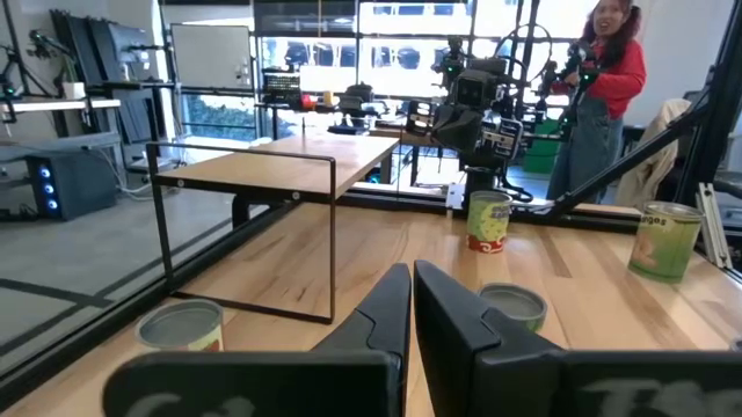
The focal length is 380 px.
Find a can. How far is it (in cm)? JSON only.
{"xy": [179, 328], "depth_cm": 31.0}
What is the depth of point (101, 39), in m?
3.506
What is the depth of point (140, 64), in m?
3.844
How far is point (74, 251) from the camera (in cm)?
234.3
